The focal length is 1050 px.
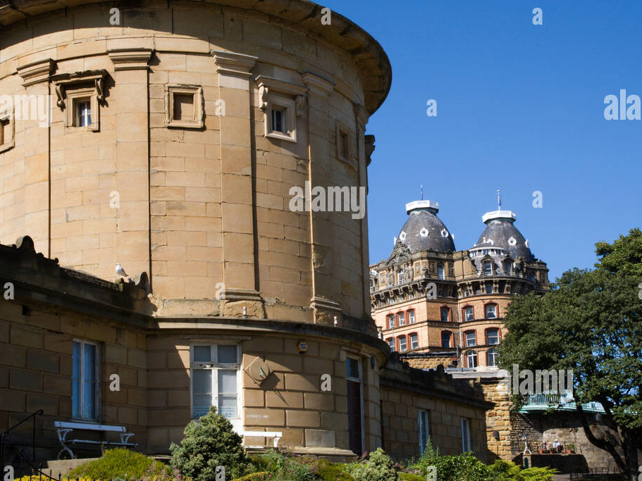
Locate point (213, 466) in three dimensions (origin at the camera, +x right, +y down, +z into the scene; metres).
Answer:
(-2.14, 4.50, 21.00)

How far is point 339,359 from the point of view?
92.1 ft

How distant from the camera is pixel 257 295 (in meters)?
26.6

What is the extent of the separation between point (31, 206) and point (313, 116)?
26.1ft

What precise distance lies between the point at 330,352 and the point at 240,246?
3763 millimetres

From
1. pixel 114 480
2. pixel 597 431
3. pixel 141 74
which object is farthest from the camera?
pixel 597 431

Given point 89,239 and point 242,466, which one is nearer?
point 242,466

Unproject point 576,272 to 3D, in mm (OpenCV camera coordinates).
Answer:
(13437, 1703, 55282)

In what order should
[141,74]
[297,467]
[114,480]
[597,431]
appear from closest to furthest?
[114,480]
[297,467]
[141,74]
[597,431]

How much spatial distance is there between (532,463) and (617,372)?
11.1m

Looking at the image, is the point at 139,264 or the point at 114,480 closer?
the point at 114,480

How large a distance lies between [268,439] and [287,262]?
465 centimetres

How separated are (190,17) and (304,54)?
352 centimetres

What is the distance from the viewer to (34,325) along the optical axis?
72.6ft

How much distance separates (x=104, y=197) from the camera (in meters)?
26.5

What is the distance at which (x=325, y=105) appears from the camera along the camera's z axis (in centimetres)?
2980

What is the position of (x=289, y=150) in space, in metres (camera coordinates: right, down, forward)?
(-0.83, -2.43, 28.35)

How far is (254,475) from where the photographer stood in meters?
21.2

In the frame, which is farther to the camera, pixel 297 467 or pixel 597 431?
pixel 597 431

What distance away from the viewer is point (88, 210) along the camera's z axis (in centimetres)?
2656

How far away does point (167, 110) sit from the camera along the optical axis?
26891 mm

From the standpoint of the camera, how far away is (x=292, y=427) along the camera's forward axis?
26.3 meters

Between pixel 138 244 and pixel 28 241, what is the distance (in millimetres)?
4515
